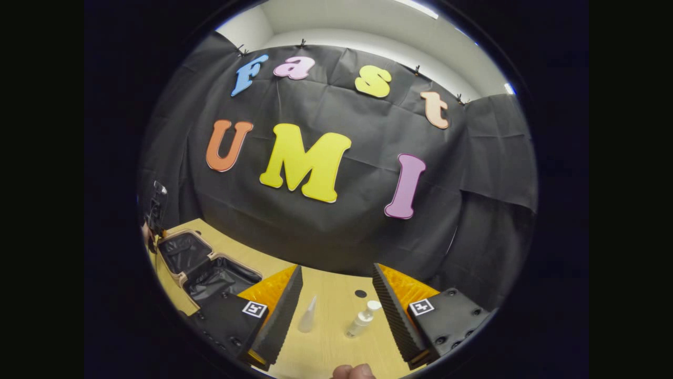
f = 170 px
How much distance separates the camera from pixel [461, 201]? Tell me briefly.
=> Maybe 783mm.
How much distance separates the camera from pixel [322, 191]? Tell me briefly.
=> Maybe 674mm.
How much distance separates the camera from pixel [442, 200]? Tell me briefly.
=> Maybe 753mm.
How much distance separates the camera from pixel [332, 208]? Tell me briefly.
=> Maybe 684mm.
